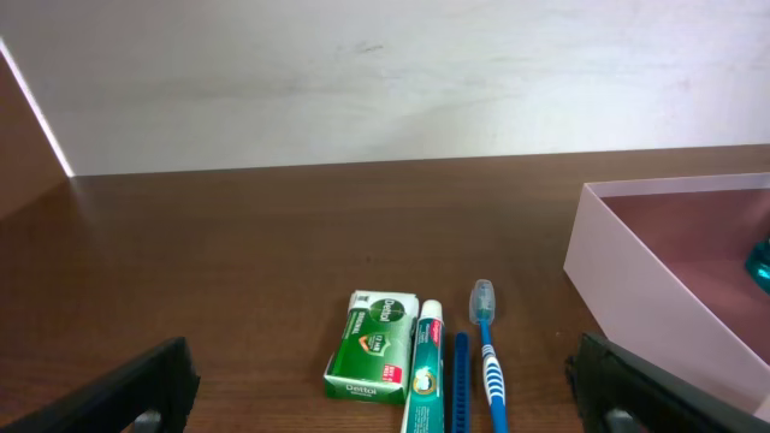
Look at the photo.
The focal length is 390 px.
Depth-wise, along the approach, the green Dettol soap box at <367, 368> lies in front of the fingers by 4.8 inches.
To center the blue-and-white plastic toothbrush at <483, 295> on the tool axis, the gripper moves 3.2 inches to the right and 5.1 inches down.
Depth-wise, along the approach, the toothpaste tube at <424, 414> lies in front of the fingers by 3.8 inches.
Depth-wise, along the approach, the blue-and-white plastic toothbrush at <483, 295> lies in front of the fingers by 7.6 inches.
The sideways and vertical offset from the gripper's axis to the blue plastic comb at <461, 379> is 2.1 inches to the right and 5.9 inches down.
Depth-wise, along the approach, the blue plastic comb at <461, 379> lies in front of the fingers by 4.9 inches.
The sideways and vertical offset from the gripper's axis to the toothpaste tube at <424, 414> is 1.0 inches to the right and 5.9 inches down.
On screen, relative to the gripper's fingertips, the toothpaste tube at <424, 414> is lower.
